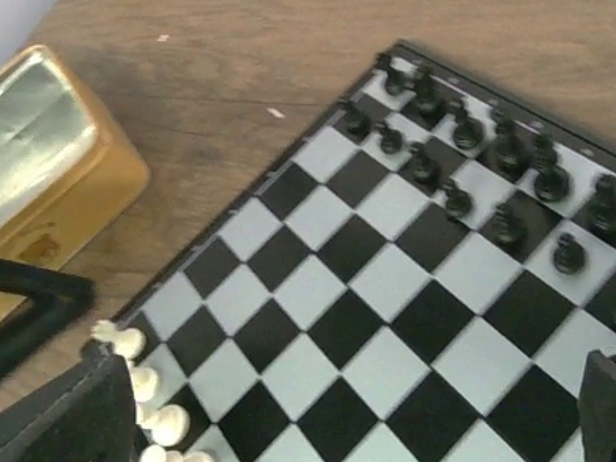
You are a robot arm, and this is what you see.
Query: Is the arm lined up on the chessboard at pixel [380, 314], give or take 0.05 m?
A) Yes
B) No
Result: B)
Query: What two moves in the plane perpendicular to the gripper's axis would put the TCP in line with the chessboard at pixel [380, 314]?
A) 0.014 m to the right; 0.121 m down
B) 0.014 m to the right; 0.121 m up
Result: A)
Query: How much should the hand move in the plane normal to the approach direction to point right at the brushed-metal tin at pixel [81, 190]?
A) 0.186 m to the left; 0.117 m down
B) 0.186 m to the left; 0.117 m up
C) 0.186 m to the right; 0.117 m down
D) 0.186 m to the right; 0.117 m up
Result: A)
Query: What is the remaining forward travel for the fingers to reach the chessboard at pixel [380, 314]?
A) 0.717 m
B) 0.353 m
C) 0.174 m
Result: C)
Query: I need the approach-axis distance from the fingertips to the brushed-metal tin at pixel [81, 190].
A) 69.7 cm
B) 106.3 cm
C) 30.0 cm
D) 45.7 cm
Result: C)
